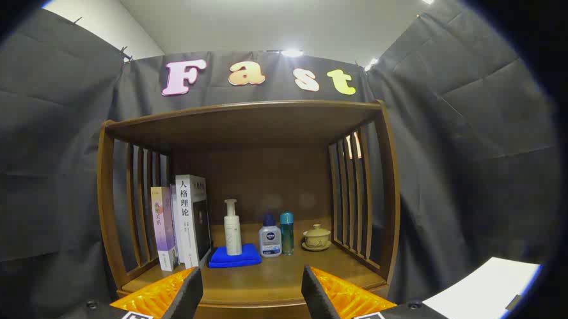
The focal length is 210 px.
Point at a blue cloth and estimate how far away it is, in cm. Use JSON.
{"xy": [222, 261], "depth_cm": 49.7}
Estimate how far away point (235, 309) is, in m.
0.30
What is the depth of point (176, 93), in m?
1.09
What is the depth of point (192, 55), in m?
1.19
